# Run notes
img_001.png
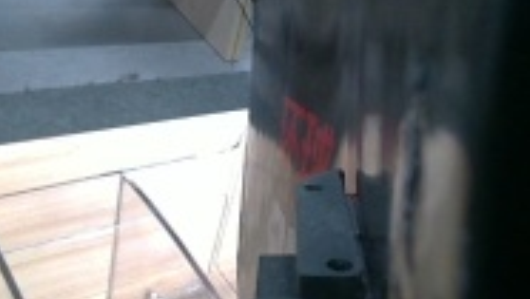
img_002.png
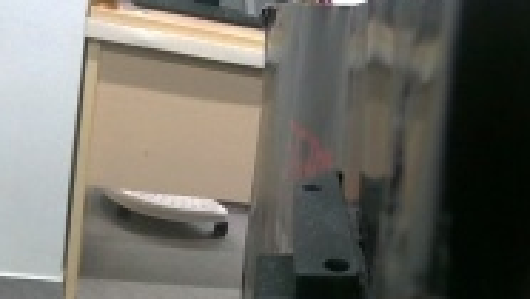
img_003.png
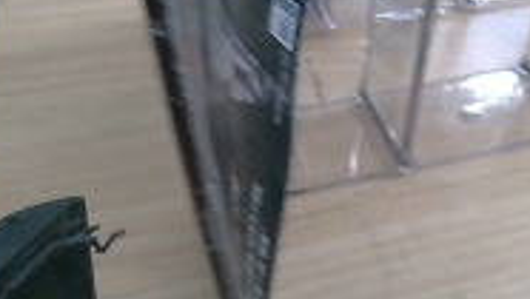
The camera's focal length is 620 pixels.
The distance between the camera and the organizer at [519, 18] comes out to 317 mm.
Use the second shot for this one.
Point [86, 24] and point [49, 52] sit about 103 mm from each other.
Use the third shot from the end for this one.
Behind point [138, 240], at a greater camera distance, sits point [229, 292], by 95 mm.
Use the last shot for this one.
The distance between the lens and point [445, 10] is 322 mm.
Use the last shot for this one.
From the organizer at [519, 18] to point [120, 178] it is 216 mm.
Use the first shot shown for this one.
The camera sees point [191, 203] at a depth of 415 mm.
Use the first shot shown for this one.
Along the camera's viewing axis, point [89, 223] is 359 mm out.
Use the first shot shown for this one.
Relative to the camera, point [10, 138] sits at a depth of 1449 mm.
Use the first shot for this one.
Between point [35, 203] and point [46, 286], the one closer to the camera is point [35, 203].
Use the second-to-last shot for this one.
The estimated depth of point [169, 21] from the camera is 1518 mm.
